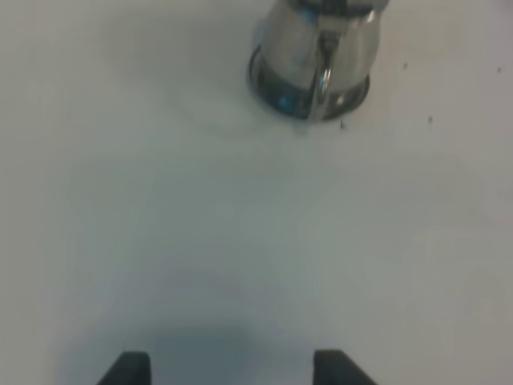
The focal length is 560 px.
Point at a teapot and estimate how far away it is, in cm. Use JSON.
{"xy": [316, 52], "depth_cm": 36.7}
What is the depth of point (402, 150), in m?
0.412
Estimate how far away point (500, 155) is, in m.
0.412
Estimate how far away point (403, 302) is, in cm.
36.0
